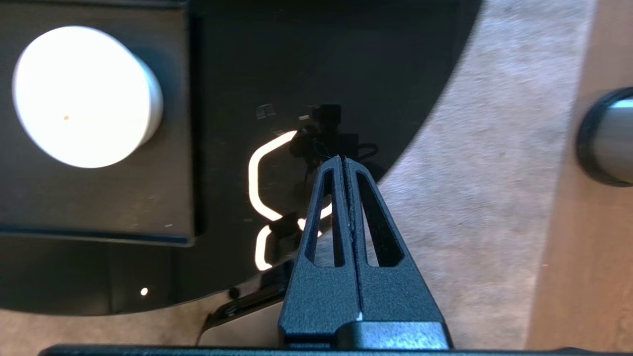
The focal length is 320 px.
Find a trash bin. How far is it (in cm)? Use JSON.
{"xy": [608, 136], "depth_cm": 69.1}
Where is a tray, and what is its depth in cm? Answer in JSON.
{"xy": [99, 207], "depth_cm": 34.7}
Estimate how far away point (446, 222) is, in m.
0.795
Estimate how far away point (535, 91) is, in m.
0.731
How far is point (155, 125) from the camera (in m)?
0.317
